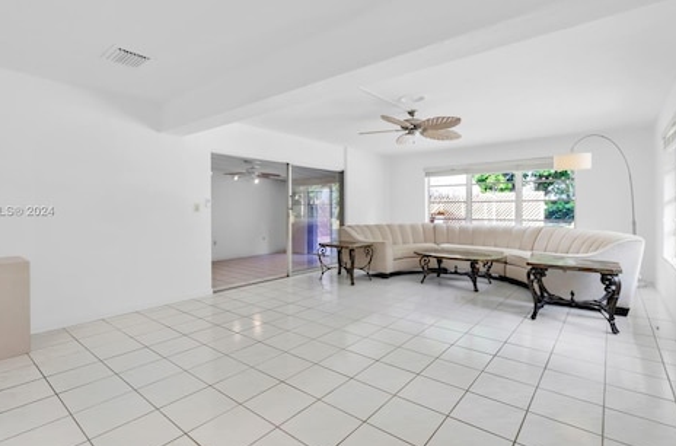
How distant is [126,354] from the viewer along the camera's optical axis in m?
2.86

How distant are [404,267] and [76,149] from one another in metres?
5.09

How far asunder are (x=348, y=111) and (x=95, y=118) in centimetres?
300

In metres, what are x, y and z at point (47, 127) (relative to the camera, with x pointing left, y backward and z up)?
(2.92, -3.36, 0.96)

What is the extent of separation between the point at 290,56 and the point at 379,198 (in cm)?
592

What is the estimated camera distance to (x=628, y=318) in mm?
3840

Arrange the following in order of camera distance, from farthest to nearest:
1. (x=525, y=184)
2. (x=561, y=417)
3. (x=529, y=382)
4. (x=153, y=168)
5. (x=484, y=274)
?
(x=525, y=184), (x=484, y=274), (x=153, y=168), (x=529, y=382), (x=561, y=417)

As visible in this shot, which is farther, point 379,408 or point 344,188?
point 344,188

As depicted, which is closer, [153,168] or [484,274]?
[153,168]

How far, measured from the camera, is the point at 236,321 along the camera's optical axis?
3.72 metres

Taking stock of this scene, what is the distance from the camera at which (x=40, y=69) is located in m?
3.12

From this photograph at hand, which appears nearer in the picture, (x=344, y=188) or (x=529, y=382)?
(x=529, y=382)

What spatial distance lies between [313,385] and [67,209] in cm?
316

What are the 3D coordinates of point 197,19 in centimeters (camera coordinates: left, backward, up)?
(99, -234, 143)

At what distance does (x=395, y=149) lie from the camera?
25.0ft

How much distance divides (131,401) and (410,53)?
276 centimetres

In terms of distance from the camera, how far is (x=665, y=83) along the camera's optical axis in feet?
12.3

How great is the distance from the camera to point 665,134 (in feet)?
14.1

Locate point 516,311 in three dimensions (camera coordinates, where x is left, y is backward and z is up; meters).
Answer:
(-2.09, -4.10, -1.03)

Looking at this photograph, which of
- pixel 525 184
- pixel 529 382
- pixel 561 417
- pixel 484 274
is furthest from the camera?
pixel 525 184

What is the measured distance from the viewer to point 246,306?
4.29 m

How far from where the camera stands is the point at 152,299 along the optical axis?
13.9 feet

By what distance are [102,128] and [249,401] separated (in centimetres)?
338
